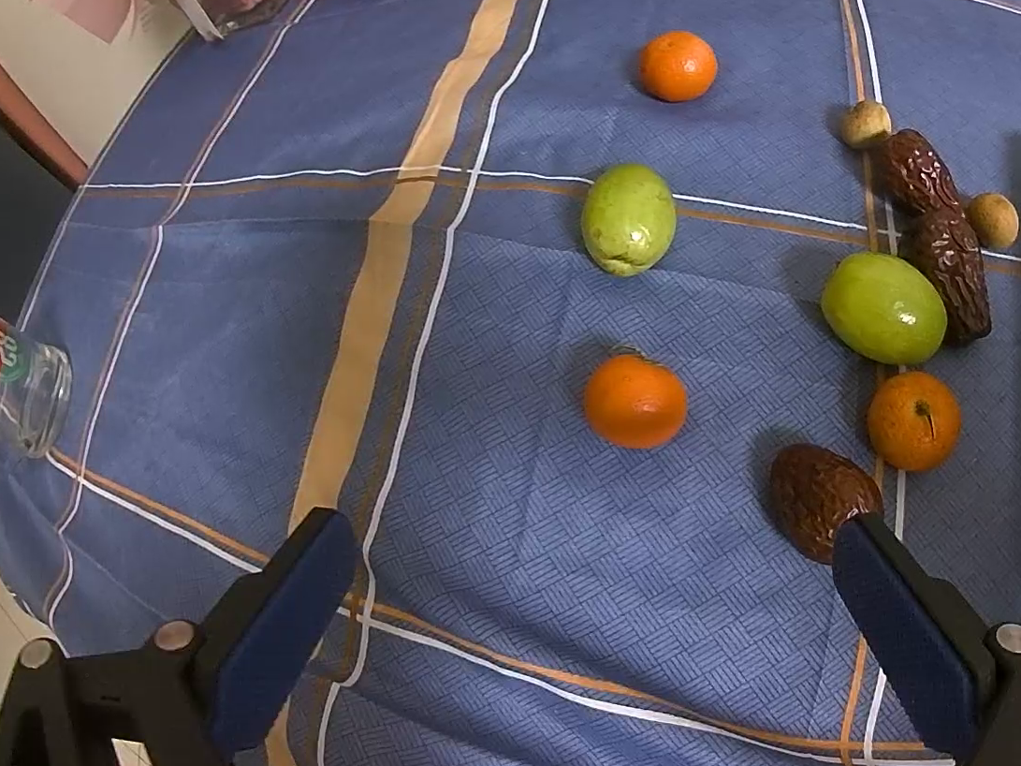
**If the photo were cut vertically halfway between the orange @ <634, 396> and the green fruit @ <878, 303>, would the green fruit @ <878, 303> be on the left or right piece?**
right

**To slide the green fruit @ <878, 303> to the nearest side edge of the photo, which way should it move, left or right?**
right

